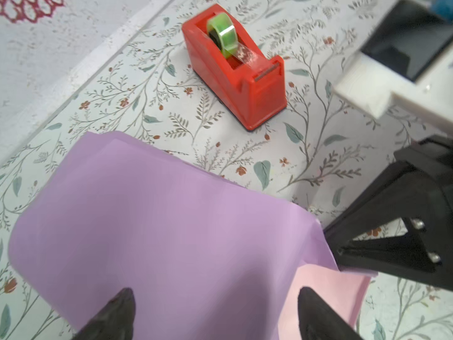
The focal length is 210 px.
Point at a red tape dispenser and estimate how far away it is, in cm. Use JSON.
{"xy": [260, 95], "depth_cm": 21.9}
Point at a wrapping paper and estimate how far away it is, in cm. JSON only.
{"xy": [164, 221], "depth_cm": 15.1}
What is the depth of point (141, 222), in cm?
15.5
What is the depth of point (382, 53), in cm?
10.4
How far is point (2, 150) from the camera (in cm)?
33.8
